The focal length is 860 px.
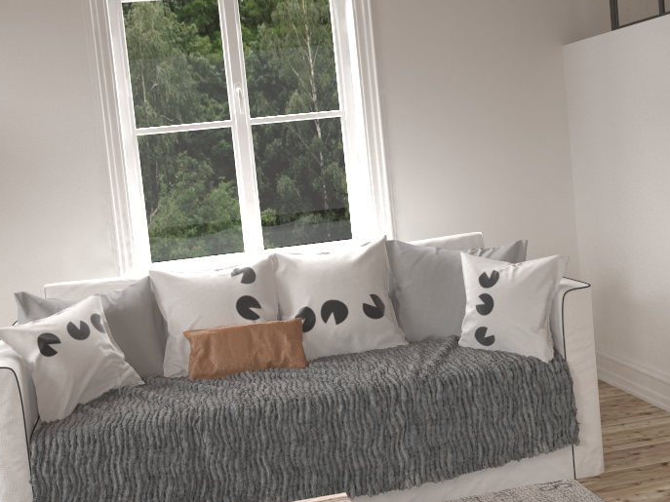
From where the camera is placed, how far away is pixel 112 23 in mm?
3726

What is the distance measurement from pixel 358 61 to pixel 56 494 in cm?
221

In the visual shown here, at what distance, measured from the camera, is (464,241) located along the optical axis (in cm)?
342

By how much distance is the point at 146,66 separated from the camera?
381 centimetres

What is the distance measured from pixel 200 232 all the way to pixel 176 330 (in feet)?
3.19

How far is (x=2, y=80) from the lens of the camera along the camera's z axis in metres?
3.49

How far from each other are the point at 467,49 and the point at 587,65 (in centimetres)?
53

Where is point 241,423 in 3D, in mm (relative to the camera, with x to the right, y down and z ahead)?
(-284, 521, 2635)

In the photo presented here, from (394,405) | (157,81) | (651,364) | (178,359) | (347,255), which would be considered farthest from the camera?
(157,81)

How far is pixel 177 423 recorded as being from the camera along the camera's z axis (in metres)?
2.61

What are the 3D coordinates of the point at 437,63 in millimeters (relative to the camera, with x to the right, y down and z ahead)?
(460, -841, 3863)

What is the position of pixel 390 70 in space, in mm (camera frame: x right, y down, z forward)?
(247, -803, 3823)

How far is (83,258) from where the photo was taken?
3.63 metres

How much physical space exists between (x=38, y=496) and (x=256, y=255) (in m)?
1.66

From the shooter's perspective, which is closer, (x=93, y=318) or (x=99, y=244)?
(x=93, y=318)

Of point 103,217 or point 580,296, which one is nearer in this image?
point 580,296

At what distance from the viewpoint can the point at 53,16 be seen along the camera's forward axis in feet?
11.5

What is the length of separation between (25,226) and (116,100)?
0.65 m

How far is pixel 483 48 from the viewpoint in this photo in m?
3.90

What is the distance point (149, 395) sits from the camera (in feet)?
9.02

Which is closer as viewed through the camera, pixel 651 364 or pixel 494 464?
pixel 494 464

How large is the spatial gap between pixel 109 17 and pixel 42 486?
2.08 metres

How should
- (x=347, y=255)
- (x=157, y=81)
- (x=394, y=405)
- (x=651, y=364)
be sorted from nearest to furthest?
(x=394, y=405) < (x=347, y=255) < (x=651, y=364) < (x=157, y=81)
